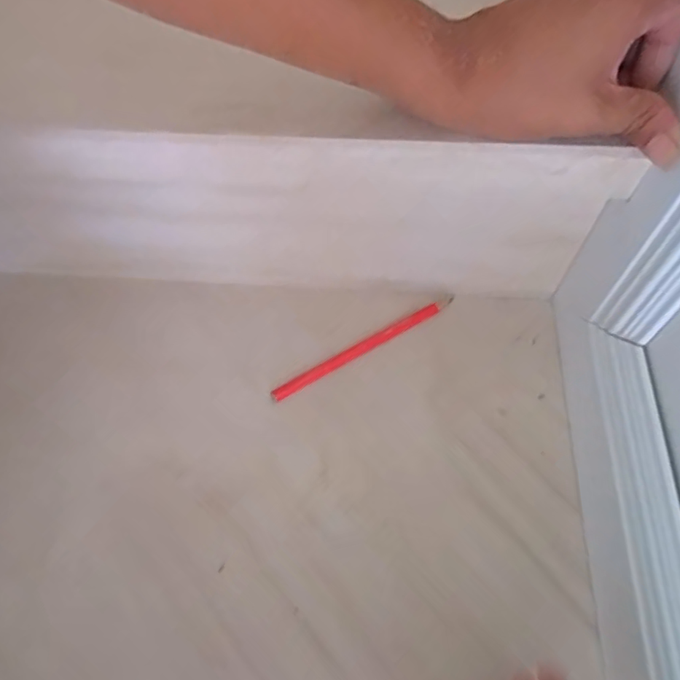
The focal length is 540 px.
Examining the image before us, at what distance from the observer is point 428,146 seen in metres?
0.312

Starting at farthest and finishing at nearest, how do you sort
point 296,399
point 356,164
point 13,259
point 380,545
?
point 13,259 > point 296,399 > point 380,545 > point 356,164

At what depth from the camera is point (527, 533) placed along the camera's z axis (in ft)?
1.208

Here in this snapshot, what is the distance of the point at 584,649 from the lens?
33.2cm

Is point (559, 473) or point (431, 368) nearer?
point (559, 473)

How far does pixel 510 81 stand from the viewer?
26.8 centimetres

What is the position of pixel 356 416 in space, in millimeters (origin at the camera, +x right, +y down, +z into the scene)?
(12, 57, 406)

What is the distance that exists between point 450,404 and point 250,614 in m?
0.202

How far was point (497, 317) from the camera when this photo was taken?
456mm

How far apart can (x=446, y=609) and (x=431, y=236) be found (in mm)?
251

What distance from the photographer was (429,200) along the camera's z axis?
0.358 metres

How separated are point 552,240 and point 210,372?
0.898ft

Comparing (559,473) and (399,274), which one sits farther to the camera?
(399,274)

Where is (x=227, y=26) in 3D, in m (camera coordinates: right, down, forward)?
(-0.049, -0.137, 0.236)

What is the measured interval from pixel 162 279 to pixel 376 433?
0.228 m

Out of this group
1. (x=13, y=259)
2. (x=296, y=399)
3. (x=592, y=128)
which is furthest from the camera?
(x=13, y=259)

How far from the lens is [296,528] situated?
14.70 inches

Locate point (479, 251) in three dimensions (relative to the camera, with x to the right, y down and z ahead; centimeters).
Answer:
(10.3, -6.5, 40.2)

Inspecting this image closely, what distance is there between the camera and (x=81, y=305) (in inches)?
18.50

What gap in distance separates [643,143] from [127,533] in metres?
0.406

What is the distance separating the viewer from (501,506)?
1.235 feet

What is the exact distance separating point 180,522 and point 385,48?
323 mm

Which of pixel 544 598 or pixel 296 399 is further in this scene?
pixel 296 399
